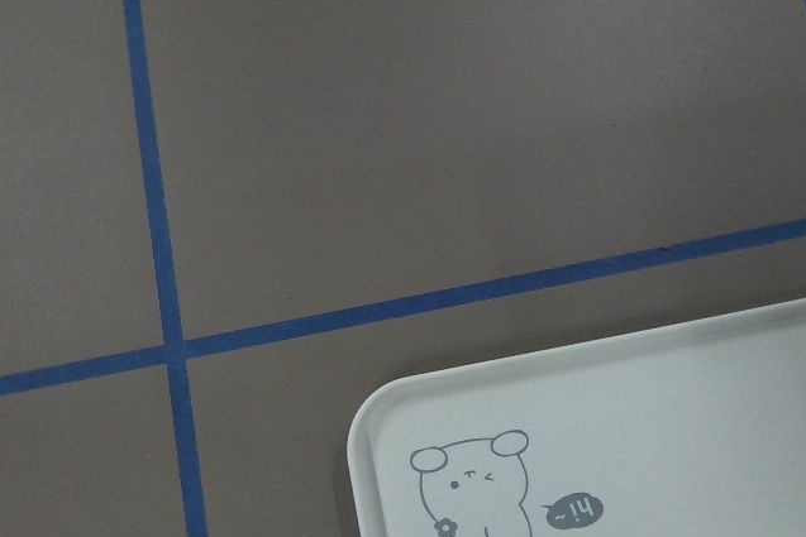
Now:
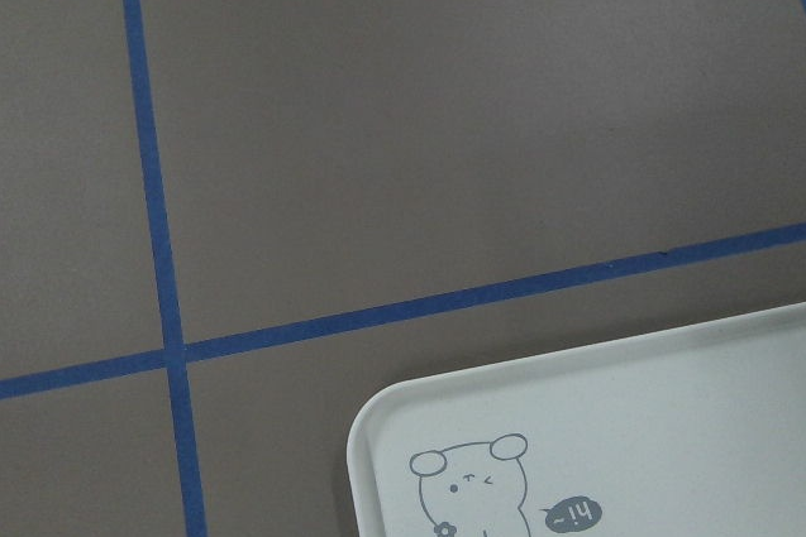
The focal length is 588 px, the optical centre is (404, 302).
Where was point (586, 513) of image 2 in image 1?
[587, 509]
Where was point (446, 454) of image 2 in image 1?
[446, 450]
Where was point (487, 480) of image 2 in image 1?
[488, 477]
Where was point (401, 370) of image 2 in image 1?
[402, 367]
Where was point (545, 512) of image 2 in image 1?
[547, 508]
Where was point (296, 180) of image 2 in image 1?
[296, 176]
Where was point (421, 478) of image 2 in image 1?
[422, 474]
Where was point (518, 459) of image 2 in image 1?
[519, 455]
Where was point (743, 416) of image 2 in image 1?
[745, 412]
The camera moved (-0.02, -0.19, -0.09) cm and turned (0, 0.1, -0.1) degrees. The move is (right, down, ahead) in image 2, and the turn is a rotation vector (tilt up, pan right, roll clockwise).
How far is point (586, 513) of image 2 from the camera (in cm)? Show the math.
Match in image 1: (587, 509)
Lens distortion: small
Corrected for the turn = (587, 509) rotated by (0, -0.1, 0.1) degrees = (586, 509)
Shift in y = 509 - 513 = -4 px, too small to triangulate
Depth by eye ≈ 29.1 cm
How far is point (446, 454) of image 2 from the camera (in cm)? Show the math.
Match in image 1: (446, 450)
Lens distortion: small
Corrected for the turn = (446, 450) rotated by (0, -0.1, 0.1) degrees = (445, 450)
Shift in y = 450 - 454 = -4 px, too small to triangulate
Depth by eye ≈ 29.5 cm
